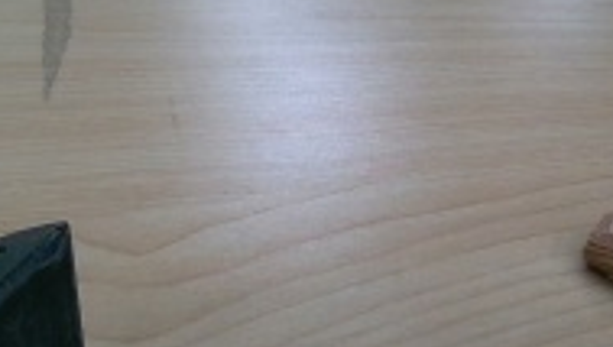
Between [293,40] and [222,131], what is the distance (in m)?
0.06

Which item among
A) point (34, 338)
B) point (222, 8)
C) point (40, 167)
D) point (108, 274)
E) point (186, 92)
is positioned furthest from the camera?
point (222, 8)

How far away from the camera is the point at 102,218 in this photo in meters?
0.17

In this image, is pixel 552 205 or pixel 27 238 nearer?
pixel 27 238

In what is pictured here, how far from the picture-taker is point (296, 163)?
192 millimetres

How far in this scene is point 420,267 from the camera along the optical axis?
16.6 centimetres

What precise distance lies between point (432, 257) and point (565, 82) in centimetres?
10.1

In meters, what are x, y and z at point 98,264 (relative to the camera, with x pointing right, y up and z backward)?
(-0.047, -0.021, -0.159)

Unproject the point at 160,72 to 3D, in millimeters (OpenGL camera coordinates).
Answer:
(-45, 30, -221)

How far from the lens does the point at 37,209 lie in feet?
0.56

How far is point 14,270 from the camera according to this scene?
80 mm

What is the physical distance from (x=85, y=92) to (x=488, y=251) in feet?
0.40

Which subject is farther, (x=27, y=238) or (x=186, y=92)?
(x=186, y=92)

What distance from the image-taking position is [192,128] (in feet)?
0.66

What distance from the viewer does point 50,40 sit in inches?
9.09

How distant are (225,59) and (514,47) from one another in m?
0.10

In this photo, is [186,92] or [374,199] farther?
[186,92]

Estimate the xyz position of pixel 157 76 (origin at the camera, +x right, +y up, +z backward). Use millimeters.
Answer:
(-45, 29, -220)

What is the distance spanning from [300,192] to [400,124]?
45 mm

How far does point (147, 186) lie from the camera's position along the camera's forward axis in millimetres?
180

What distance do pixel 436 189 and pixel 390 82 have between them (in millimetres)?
51

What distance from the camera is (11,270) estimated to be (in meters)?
0.08

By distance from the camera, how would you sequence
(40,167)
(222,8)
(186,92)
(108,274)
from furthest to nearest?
(222,8)
(186,92)
(40,167)
(108,274)
